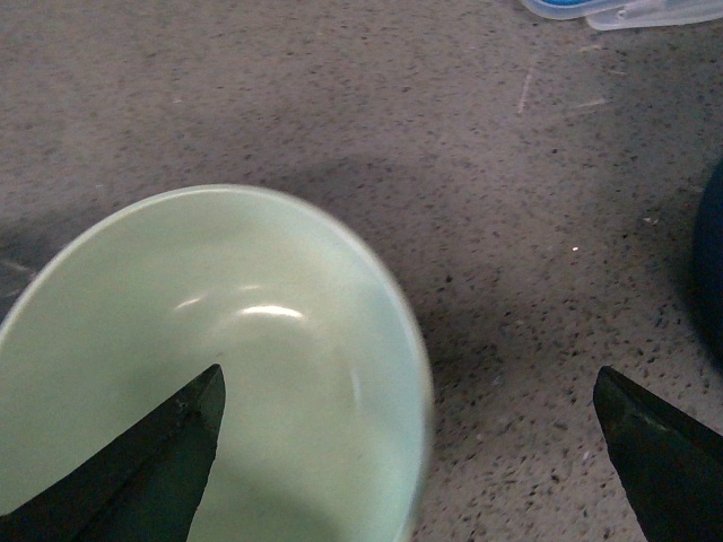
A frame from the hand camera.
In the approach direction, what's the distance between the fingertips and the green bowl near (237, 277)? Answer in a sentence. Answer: The forward distance from the fingertips along the approach axis to the green bowl near (237, 277) is 0.054 metres.
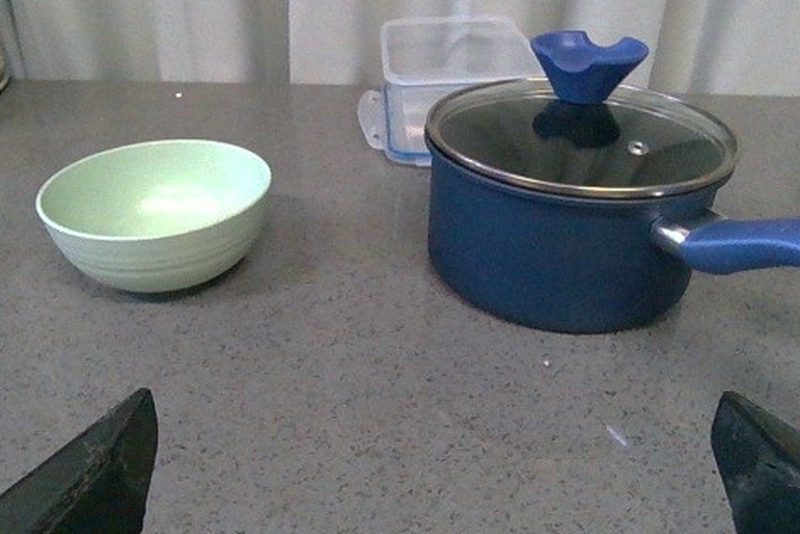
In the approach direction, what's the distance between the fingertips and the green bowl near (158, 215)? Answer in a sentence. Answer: The forward distance from the fingertips along the approach axis to the green bowl near (158, 215) is 0.326 metres.
